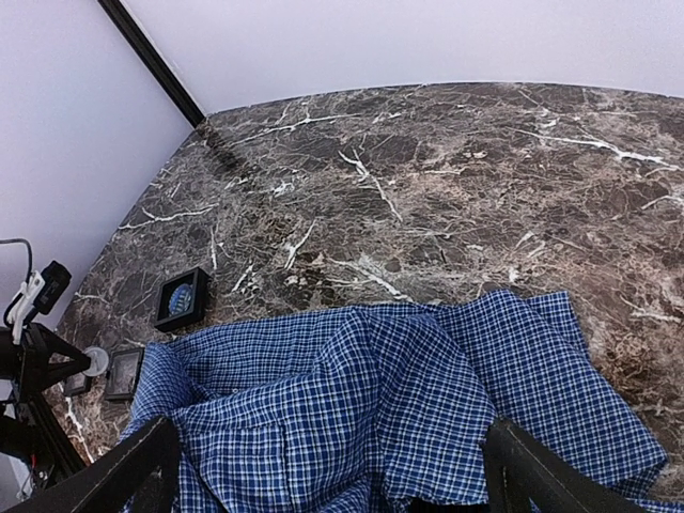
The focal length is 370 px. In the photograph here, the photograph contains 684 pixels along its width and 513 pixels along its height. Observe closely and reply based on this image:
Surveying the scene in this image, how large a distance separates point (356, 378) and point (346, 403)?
0.016 meters

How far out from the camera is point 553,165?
13.34 inches

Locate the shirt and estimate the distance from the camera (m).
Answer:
(395,417), 0.213 m

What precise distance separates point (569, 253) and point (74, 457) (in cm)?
63.2

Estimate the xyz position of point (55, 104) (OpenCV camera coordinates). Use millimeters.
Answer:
(-556, -306, 543)

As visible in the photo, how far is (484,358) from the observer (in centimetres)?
25.4

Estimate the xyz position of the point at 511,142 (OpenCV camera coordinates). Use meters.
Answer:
(0.210, -0.134, 0.380)

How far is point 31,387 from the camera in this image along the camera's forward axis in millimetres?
272

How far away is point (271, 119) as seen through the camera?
64.2cm

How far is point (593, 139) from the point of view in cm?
33.4

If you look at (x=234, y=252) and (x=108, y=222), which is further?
(x=108, y=222)

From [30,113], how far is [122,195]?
0.277 metres

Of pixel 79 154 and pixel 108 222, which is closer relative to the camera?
pixel 79 154

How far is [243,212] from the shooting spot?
50.0cm

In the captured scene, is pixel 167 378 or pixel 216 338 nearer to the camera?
pixel 167 378

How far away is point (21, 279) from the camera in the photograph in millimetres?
529

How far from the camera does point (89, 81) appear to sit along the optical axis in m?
0.595

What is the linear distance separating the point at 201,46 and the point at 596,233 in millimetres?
755
